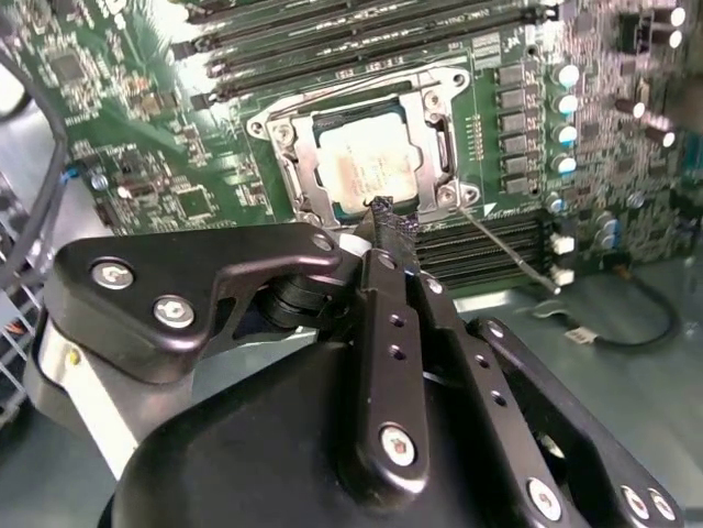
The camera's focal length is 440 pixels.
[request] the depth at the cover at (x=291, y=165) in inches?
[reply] Approx. 8.2 inches.
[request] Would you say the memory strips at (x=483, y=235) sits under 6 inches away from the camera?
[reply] No.
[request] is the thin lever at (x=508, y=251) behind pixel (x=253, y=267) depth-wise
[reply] Yes.
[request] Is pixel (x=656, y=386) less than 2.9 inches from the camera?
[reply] No.
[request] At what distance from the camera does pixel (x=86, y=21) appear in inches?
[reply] Approx. 7.2 inches.
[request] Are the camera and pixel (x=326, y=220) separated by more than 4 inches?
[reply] Yes.
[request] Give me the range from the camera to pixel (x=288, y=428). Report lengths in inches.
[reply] Approx. 2.6 inches.
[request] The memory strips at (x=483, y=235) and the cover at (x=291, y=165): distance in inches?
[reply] Approx. 4.2 inches.
